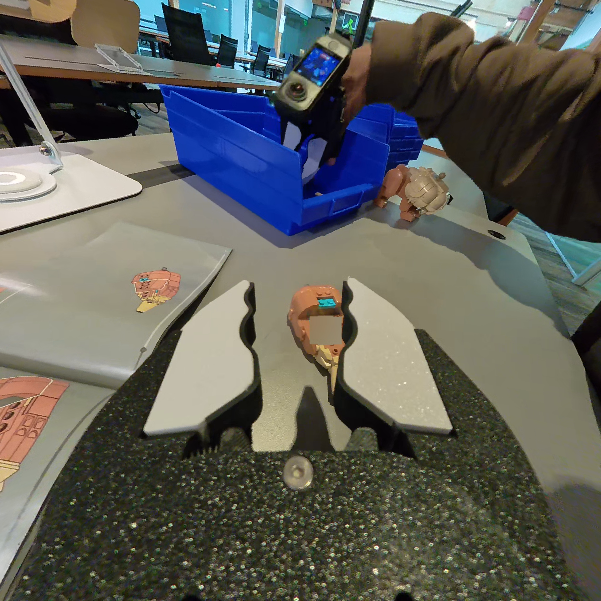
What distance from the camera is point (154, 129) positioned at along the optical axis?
9.990ft

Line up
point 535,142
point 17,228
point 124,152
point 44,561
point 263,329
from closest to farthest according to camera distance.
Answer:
point 44,561
point 263,329
point 17,228
point 535,142
point 124,152

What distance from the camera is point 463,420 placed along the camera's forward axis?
0.206 ft

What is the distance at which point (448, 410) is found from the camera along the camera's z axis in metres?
0.07

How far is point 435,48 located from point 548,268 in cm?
315.4

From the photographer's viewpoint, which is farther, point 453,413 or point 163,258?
point 163,258

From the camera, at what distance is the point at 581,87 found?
25.1cm

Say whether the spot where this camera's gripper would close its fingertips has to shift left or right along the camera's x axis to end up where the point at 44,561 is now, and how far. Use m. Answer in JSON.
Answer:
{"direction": "left", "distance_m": 0.042}

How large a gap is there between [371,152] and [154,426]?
0.46 m

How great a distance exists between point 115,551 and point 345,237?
36.4 cm

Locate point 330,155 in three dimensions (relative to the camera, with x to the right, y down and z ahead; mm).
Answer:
(45, -220, 384)

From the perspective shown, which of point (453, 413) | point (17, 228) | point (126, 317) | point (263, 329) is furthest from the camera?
point (17, 228)

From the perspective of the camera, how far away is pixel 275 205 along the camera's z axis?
1.047 feet

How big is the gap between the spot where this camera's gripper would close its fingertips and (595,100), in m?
0.37

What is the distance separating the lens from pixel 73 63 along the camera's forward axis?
124.7cm

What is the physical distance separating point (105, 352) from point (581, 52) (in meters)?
0.50

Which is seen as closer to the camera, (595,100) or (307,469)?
(307,469)

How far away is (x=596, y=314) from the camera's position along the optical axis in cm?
28.2

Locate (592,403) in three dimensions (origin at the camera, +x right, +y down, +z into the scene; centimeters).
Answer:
(26.9, 9.5, 23.3)

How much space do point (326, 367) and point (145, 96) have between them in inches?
80.86

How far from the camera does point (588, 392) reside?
0.24 metres

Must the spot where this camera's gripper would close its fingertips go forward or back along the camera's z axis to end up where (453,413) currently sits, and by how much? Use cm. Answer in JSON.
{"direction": "back", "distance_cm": 8.0}

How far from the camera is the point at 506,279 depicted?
0.37 metres

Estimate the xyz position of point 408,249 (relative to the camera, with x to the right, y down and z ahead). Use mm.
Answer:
(163, -77, 379)

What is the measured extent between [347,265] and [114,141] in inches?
18.62

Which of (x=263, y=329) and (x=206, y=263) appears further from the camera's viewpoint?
(x=206, y=263)

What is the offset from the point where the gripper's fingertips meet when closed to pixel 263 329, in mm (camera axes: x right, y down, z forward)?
(-31, 34, 72)
